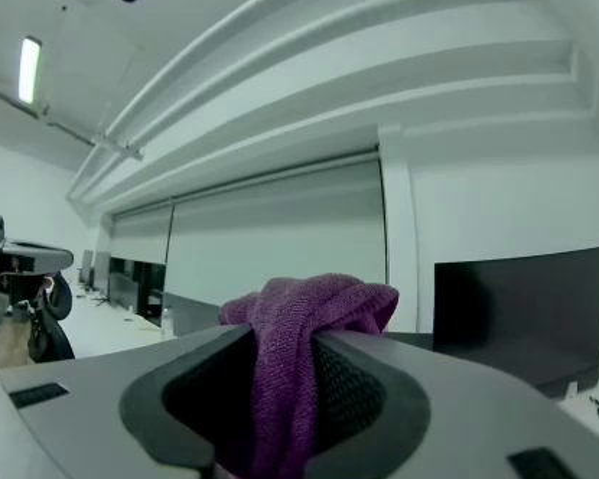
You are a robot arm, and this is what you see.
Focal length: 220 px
If I drew a straight line from the surface at (414, 36) to the purple cloth seen at (296, 377), how long would it be?
Options: 1.19 metres | 2.24 metres
Answer: 1.19 metres
Quick sanity check: the purple cloth seen at (296, 377) more than 0.04 metres out from the camera?
Options: Yes | No
Answer: Yes
the surface at (250, 179) or the surface at (414, 36) nearer to camera
Options: the surface at (250, 179) | the surface at (414, 36)
Answer: the surface at (414, 36)
Please tell me the depth of the surface at (103, 267) as seen from the camera.
Options: 1.45 metres | 0.82 metres
Answer: 1.45 metres
